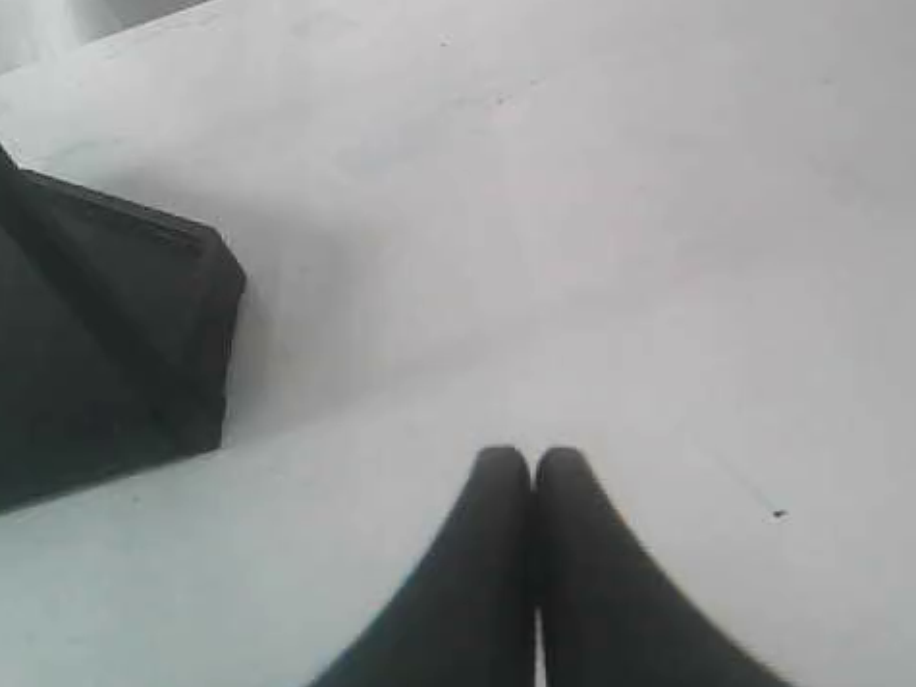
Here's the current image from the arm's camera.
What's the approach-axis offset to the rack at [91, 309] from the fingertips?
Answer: ~0.181 m
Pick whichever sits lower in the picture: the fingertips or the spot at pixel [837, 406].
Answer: the fingertips
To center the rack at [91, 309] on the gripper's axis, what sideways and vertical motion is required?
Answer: left 0.132 m and down 0.046 m
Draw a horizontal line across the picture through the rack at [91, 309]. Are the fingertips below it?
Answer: yes
